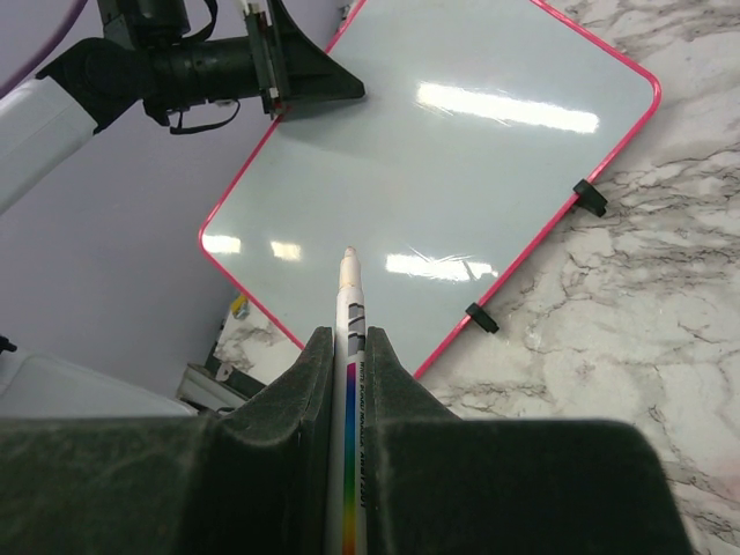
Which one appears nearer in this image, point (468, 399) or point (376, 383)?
point (376, 383)

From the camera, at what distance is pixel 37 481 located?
32 mm

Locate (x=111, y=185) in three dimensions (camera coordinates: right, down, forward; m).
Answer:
(-0.382, -0.138, 0.658)

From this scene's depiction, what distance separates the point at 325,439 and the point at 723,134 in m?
0.45

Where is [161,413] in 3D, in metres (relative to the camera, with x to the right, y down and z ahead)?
(-0.217, 0.137, 0.462)

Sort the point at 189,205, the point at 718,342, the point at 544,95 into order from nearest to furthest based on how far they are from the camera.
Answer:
the point at 718,342, the point at 544,95, the point at 189,205

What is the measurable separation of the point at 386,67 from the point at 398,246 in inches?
7.36

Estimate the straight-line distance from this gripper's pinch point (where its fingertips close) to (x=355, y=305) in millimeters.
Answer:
11

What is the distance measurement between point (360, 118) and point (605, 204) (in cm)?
25.8

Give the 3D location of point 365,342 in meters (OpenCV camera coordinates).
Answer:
(-0.002, 0.019, 0.135)

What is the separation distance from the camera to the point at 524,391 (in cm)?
41.9

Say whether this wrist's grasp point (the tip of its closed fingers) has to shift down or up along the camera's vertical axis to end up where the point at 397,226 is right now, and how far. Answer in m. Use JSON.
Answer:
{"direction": "up", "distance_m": 0.076}

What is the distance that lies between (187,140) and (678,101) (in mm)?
660

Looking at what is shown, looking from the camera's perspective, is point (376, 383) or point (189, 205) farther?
point (189, 205)

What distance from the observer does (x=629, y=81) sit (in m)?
0.41

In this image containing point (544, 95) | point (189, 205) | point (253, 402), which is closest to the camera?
point (253, 402)

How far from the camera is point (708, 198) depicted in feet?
1.23

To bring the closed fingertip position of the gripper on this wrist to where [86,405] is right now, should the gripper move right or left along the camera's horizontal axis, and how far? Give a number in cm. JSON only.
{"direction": "left", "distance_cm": 25.0}

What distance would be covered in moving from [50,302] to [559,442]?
751 millimetres

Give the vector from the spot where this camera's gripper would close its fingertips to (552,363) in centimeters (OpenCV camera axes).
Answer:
(16.9, 5.6, 26.2)

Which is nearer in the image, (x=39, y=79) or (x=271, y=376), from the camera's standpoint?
(x=39, y=79)

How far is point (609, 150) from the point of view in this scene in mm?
412

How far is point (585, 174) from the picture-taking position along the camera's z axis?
0.42m

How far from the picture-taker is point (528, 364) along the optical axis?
42.4cm

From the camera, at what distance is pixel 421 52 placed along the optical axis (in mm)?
460

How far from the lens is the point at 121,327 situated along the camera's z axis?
0.70 metres

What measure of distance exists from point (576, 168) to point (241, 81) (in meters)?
0.33
